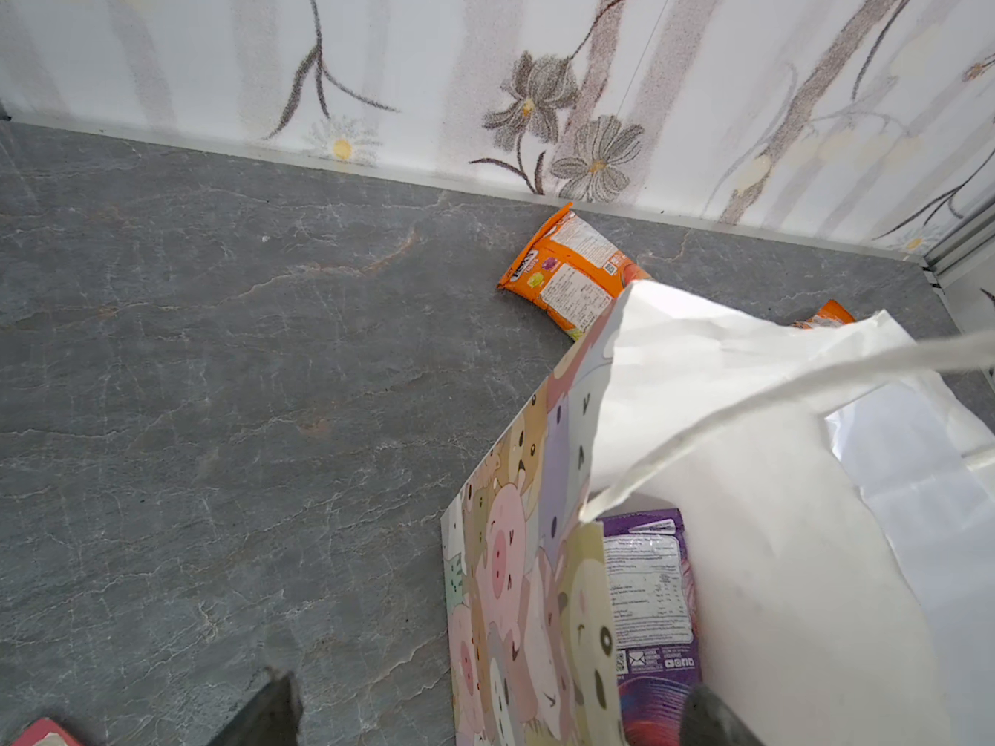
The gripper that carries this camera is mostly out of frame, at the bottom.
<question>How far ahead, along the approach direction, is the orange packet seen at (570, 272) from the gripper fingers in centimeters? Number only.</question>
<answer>43.4</answer>
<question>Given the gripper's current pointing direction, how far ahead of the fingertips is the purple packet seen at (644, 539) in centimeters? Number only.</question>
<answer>19.2</answer>
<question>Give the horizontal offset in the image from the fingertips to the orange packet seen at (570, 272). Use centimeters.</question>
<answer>right: 8.5</answer>
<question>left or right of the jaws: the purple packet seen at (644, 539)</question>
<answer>right</answer>
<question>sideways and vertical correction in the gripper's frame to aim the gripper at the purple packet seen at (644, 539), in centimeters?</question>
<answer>right: 10.2, then down: 11.9</answer>
